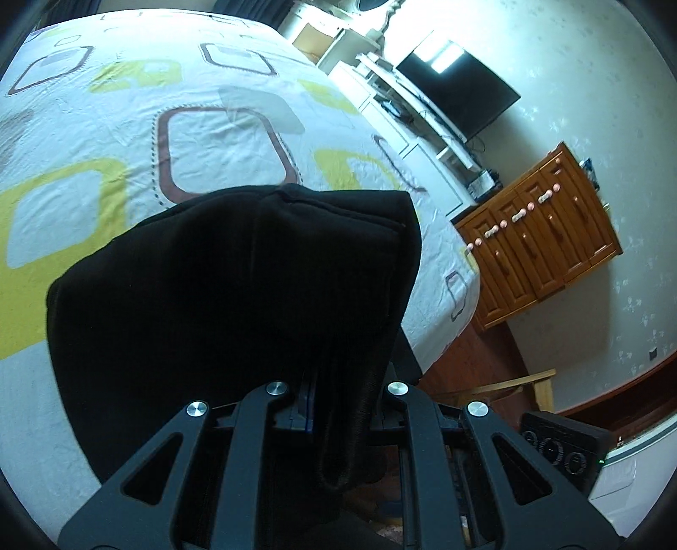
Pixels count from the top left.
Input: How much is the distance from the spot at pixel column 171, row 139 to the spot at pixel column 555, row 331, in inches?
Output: Approx. 89.7 inches.
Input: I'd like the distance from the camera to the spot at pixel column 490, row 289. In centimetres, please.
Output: Approx. 132.9 centimetres.
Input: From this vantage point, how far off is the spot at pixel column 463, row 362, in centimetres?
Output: Approx. 127.6 centimetres.
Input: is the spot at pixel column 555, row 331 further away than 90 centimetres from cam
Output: Yes.
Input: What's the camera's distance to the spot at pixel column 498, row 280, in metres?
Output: Approx. 1.279 metres.
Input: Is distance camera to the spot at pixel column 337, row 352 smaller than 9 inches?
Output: Yes.
